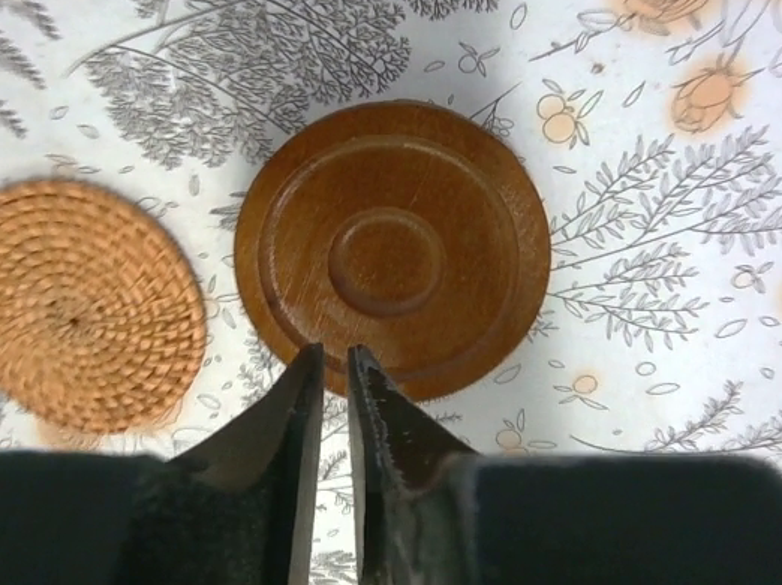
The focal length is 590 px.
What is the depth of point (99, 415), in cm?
24.4
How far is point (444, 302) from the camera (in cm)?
20.8
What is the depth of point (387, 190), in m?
0.20
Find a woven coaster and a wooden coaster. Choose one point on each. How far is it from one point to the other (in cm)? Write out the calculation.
Woven coaster: pixel (74, 299), depth ≈ 22.6 cm
Wooden coaster: pixel (394, 231), depth ≈ 20.1 cm
Difference across the image ≈ 12.4 cm
Depth difference = 22.6 - 20.1 = 2.5 cm
Distance = √(difference across the image² + depth difference²) = √(12.4² + 2.5²) = 12.6 cm
